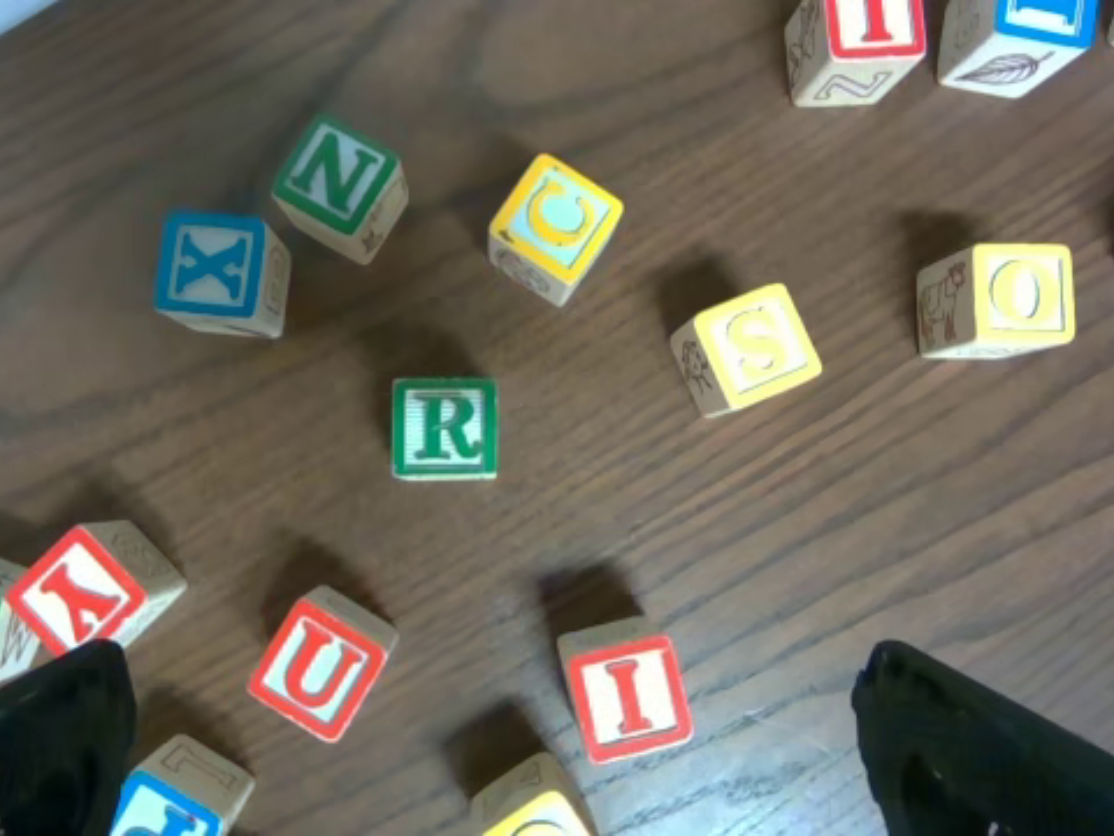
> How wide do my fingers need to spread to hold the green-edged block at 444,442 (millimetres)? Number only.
30
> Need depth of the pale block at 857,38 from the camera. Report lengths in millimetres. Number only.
225
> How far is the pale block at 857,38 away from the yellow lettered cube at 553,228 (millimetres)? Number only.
110
